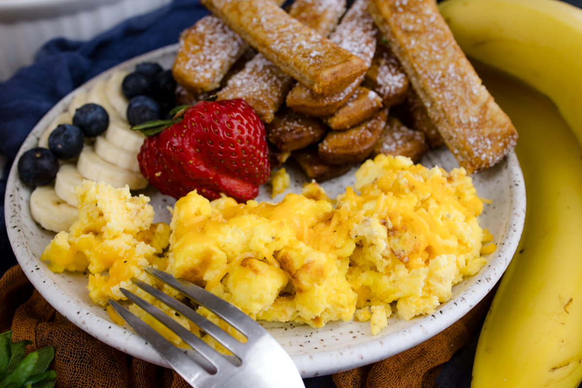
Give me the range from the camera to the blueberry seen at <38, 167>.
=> About 0.242 m
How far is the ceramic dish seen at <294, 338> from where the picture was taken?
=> About 0.193 m
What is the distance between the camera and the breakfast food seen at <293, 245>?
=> About 0.190 m
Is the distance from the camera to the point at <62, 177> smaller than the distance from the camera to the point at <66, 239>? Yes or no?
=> No
